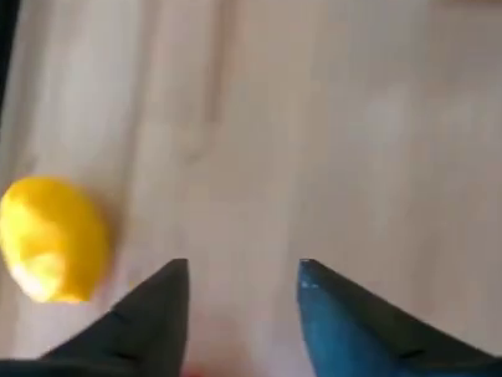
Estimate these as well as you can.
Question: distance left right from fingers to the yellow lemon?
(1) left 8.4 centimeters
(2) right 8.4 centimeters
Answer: 1

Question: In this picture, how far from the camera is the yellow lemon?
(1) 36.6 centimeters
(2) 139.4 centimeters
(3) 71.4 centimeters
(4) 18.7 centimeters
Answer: 4

